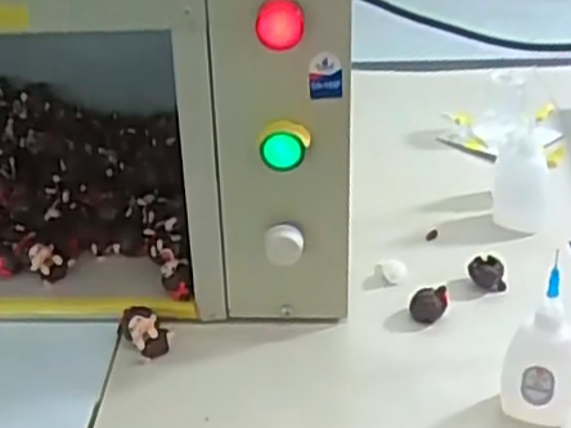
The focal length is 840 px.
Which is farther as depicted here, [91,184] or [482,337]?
[91,184]

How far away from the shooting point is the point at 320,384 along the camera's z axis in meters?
0.56

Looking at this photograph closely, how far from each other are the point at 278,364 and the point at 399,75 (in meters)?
0.55

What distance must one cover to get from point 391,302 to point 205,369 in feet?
0.50

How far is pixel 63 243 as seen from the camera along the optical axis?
643mm

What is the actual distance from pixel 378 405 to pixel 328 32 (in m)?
0.24

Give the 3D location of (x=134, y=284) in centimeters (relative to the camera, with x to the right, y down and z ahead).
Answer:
(-11.3, 5.3, 62.2)

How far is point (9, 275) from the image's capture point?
631mm

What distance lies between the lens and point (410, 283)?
63.8 centimetres

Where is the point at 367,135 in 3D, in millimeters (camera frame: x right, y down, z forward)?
(83, -80, 852)

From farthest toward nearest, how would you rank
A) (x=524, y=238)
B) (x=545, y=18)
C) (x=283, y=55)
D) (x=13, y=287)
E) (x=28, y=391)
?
(x=545, y=18) → (x=524, y=238) → (x=13, y=287) → (x=28, y=391) → (x=283, y=55)

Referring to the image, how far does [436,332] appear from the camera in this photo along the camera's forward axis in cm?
59.8

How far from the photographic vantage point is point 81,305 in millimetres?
608

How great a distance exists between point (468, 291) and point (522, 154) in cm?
13.9

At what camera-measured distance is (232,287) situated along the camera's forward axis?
0.58 metres

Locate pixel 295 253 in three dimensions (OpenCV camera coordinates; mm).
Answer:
(6, 26, 550)

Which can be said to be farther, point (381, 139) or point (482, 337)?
point (381, 139)

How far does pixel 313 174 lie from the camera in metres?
0.54

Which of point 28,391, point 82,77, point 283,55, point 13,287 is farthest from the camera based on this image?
point 82,77

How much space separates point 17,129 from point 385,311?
0.38 meters

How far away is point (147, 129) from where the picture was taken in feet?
2.61

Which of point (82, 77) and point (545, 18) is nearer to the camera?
point (82, 77)

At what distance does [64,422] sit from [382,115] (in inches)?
19.80
